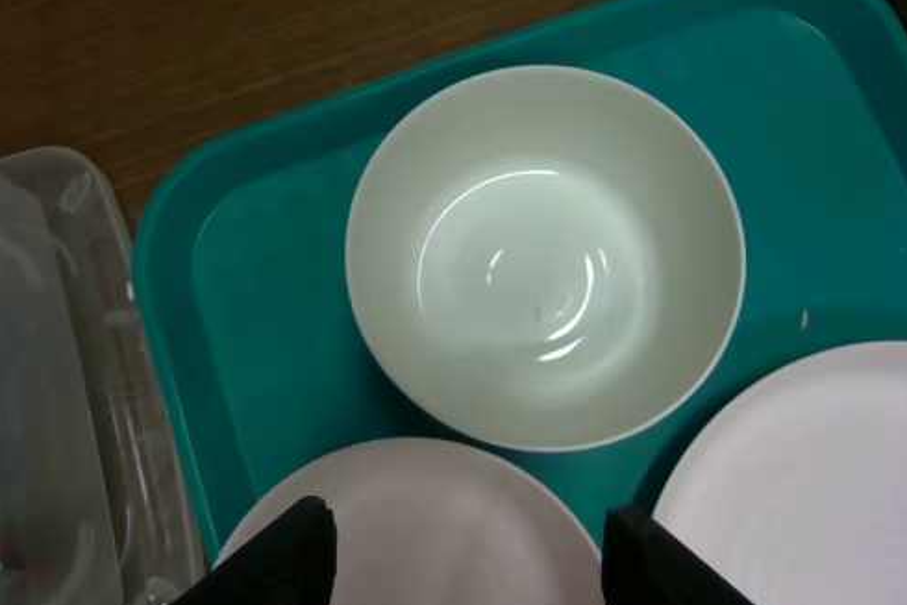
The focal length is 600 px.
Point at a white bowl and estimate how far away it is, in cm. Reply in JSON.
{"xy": [546, 246], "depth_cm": 22.2}
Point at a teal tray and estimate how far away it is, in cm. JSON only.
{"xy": [780, 63], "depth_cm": 24.2}
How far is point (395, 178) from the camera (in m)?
0.191
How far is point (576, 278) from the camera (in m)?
0.223
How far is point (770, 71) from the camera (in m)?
0.241
